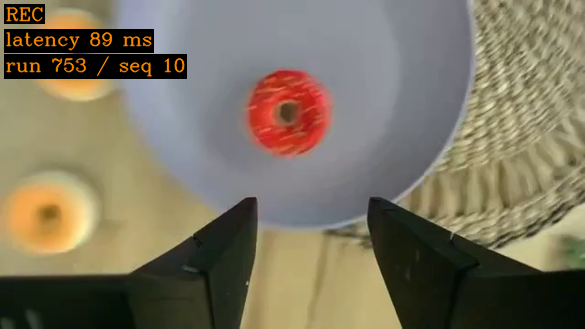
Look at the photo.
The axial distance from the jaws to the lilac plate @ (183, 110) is 7.8 centimetres.
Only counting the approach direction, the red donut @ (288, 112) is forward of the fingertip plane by 7.1 centimetres.
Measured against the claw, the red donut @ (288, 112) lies left.
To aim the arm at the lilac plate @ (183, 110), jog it 7.4 centimetres to the left and 2.3 centimetres up.
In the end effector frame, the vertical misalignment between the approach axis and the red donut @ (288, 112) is 2.4 centimetres up.
